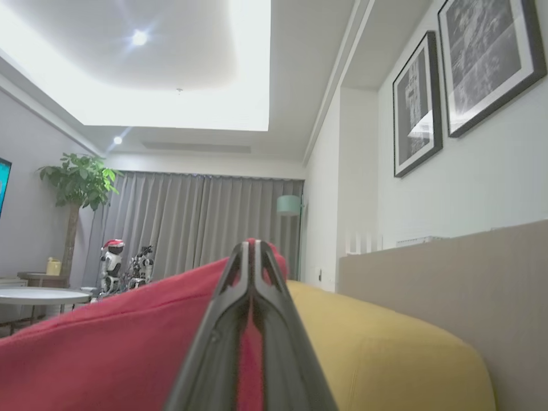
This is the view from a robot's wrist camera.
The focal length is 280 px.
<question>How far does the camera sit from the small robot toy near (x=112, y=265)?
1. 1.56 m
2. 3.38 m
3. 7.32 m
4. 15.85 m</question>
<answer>2</answer>
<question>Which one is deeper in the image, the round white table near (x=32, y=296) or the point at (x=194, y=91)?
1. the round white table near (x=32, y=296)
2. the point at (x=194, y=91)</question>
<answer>2</answer>
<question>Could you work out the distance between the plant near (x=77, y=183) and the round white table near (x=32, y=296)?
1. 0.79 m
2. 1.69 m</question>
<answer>2</answer>
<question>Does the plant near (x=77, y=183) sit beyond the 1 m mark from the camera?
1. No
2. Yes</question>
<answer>2</answer>
